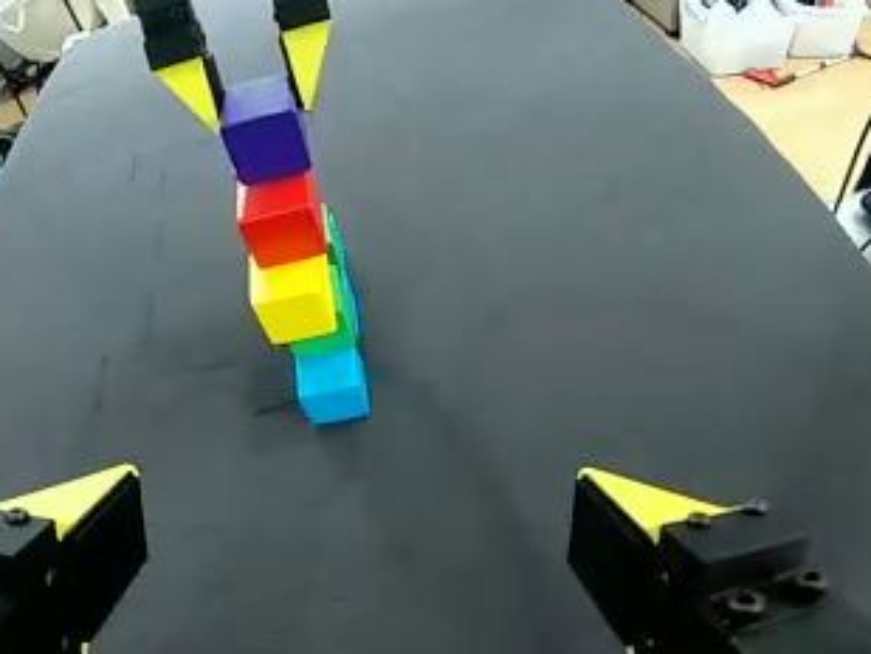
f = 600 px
If the photo is cropped starting at the lower edge, would the yellow cube near (x=291, y=297) be removed before the purple cube near (x=260, y=119)?
=> yes
If the wrist turned the camera toward the yellow cube near (x=291, y=297), would it be turning left or right?
=> left
Scanning this photo from top to bottom, which of the red cube near (x=280, y=212) or the blue cube near (x=331, y=376) do you reach last?
=> the blue cube
Scanning the photo from top to bottom, do you reach the red cube near (x=280, y=212) before the blue cube near (x=331, y=376)?
=> yes
